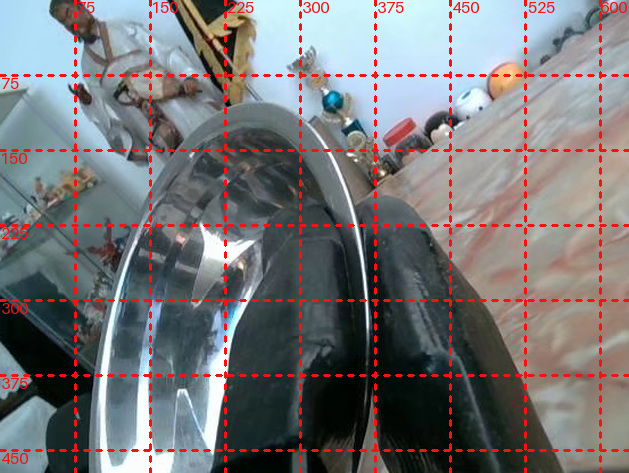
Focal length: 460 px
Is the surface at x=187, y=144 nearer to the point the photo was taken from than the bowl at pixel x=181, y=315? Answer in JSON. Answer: {"estimate": true}
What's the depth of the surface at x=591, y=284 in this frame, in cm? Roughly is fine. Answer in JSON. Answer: {"estimate_cm": 29}
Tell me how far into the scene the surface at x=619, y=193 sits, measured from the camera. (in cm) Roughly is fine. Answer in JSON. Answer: {"estimate_cm": 34}
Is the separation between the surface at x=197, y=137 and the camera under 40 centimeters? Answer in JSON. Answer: {"estimate": true}
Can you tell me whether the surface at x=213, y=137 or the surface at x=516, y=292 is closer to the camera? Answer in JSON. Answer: {"estimate": "surface at x=213, y=137"}
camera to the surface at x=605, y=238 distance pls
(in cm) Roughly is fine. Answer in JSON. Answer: {"estimate_cm": 31}
